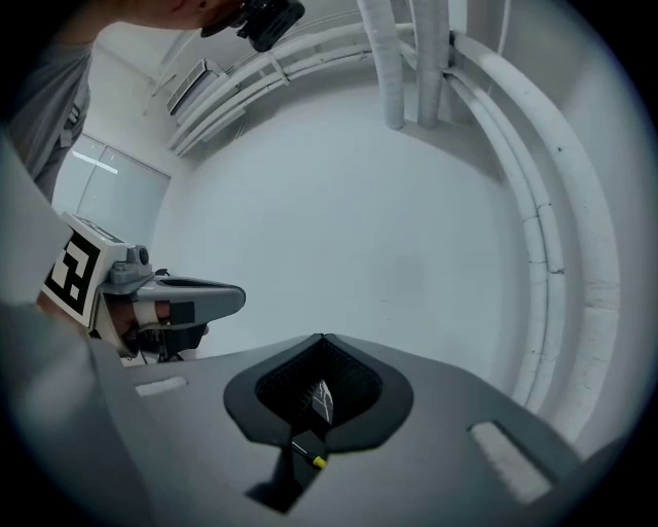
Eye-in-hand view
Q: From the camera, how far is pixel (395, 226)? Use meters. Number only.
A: 0.632
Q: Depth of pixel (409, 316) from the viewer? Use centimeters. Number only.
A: 55.5
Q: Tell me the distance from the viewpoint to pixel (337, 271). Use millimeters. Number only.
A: 690
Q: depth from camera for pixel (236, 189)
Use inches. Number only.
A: 42.8
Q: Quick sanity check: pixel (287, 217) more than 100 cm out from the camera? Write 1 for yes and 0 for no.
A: 0
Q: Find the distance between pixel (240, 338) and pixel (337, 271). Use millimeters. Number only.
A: 754
